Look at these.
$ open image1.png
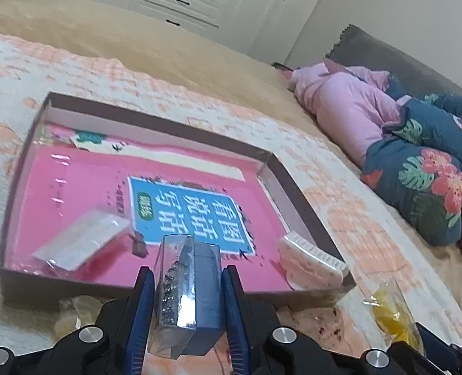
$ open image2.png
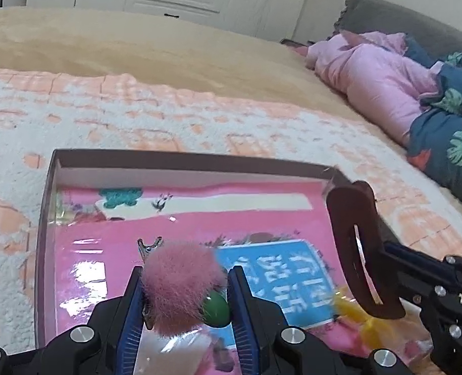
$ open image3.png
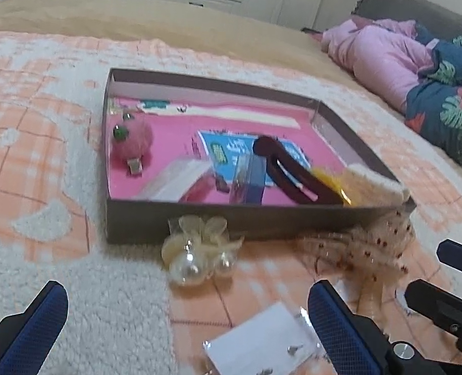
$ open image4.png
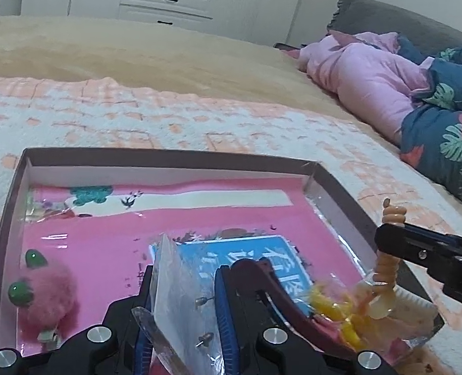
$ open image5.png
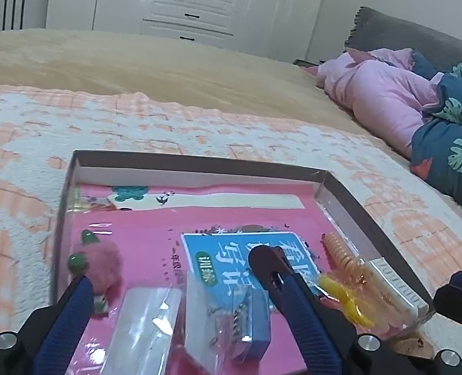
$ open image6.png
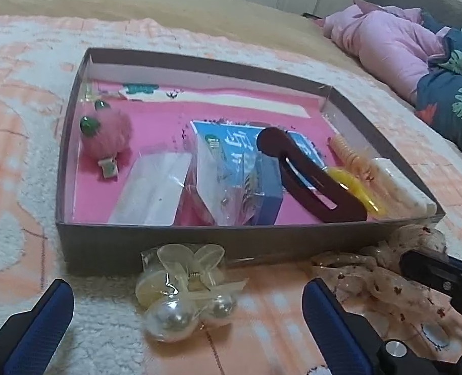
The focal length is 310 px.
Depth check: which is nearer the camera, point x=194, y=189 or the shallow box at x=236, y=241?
the shallow box at x=236, y=241

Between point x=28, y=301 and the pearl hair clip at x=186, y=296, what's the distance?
7.3 centimeters

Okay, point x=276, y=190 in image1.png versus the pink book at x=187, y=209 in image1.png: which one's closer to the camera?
the pink book at x=187, y=209 in image1.png

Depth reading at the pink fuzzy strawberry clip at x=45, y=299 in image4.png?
13.1 centimeters

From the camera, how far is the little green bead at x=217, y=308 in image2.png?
10.1 centimeters

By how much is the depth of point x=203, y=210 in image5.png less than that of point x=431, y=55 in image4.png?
94.3 centimeters

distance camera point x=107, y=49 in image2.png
61.7 centimeters

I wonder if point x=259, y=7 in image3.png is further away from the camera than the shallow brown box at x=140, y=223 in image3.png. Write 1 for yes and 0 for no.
1

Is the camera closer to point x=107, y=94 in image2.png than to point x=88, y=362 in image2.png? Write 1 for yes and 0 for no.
0

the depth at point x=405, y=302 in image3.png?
22.3 centimeters

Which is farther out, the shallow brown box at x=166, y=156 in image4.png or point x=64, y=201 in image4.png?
the shallow brown box at x=166, y=156 in image4.png

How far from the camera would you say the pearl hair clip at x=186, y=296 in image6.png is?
12.4 centimeters

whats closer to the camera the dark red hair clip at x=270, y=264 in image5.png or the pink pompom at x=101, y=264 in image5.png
the pink pompom

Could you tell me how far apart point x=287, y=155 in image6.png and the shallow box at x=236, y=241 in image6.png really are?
11.3 centimeters

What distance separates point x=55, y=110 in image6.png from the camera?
22.7 centimeters

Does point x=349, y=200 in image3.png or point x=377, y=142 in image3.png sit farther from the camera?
point x=377, y=142 in image3.png

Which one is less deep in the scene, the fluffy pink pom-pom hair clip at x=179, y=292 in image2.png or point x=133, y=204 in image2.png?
the fluffy pink pom-pom hair clip at x=179, y=292 in image2.png

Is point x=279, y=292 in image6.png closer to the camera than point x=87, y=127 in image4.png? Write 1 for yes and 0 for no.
1

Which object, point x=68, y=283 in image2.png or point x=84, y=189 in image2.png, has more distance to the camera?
point x=84, y=189 in image2.png

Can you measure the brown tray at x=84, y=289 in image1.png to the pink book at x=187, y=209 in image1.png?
15.9 centimeters

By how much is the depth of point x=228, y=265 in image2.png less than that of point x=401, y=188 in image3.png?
5.6 centimeters

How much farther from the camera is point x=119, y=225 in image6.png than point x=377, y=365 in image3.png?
5.4 centimeters

